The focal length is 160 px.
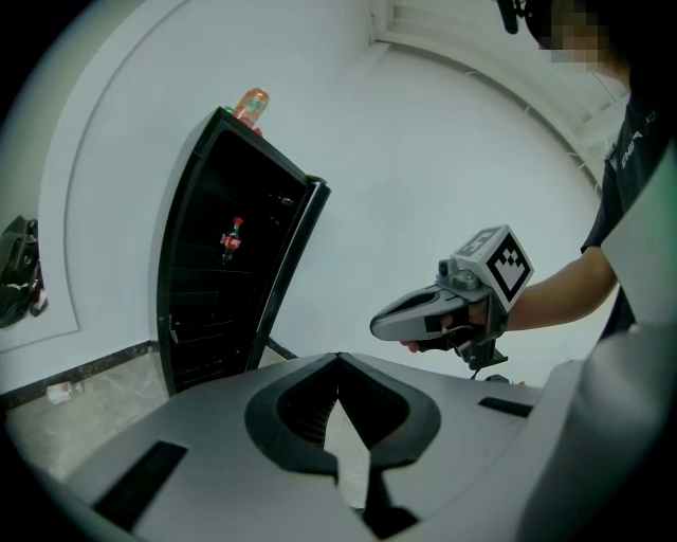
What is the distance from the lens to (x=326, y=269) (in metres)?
0.888

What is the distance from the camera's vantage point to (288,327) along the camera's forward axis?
3.303 ft

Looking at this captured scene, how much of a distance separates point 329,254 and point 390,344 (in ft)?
1.974

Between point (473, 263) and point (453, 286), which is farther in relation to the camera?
point (453, 286)

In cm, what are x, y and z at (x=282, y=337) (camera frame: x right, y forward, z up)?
(-39.3, 103.2, -46.2)

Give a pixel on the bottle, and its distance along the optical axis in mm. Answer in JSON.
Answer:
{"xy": [230, 239], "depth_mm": 443}

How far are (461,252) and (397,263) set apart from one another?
0.618 meters

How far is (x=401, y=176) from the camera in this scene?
0.729 meters

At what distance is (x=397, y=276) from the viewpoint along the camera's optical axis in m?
0.778

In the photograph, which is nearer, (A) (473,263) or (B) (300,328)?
(A) (473,263)

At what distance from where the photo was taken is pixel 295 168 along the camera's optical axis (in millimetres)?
433

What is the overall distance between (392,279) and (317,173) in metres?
0.744

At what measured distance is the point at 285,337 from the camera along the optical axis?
1.025 m

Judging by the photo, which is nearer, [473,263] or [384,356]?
[473,263]

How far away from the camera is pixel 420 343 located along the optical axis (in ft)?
0.621

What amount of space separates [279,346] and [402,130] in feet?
5.242

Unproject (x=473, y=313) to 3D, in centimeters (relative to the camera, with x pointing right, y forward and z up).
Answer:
(14.4, 13.9, -4.6)

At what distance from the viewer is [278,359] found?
1046 millimetres
